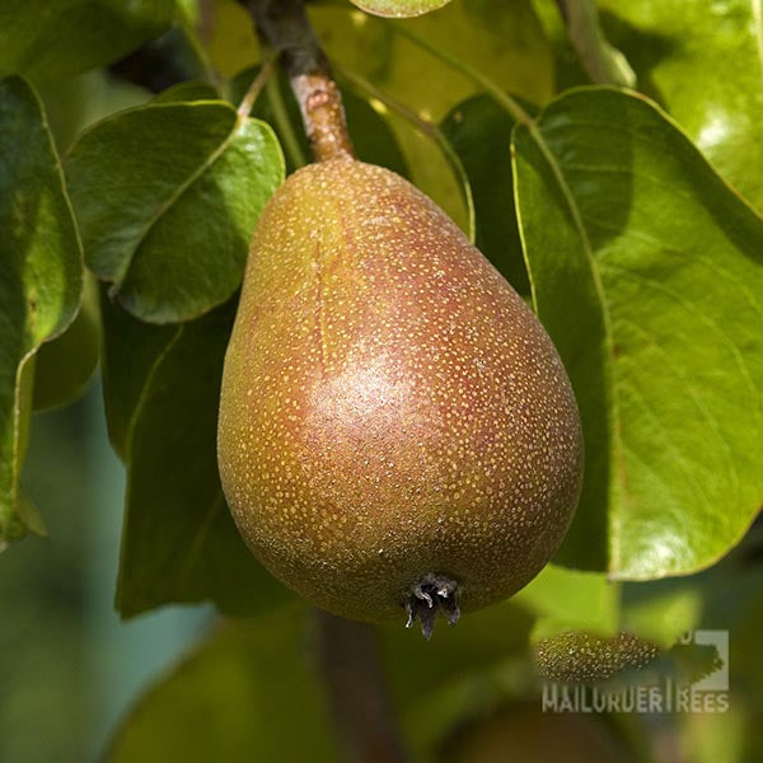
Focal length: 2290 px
Between the ripe pear located at (389,406) and the spot at pixel (118,149), what's closest to the camera?
The ripe pear located at (389,406)
Between the spot at pixel (328,630) and the green leaf located at (176,468), what's closest to the camera?
The green leaf located at (176,468)
i need the depth for the spot at pixel (303,87)
0.440 meters
The spot at pixel (640,566) is how far from the camera?
0.442 meters
what's the real distance the green leaf located at (176,468) to the ripe pear located at (389,406)
0.093 meters
dist the spot at pixel (303,87) to the spot at pixel (118,149)?
0.037 meters
